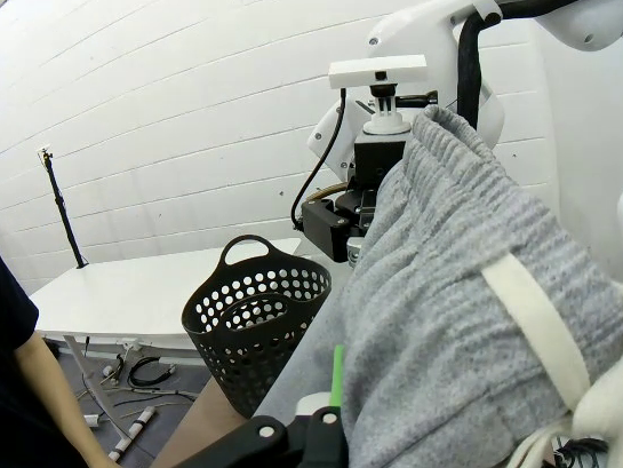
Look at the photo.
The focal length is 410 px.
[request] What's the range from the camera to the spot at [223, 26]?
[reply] 1.60 m
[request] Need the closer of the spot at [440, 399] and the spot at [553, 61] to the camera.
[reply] the spot at [440, 399]
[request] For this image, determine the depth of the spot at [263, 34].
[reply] 1.59 m
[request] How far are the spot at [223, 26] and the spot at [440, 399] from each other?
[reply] 1.83 m
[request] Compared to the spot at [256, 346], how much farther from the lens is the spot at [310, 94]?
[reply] 1.09 m
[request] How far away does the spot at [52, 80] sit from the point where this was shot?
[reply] 1.80 m
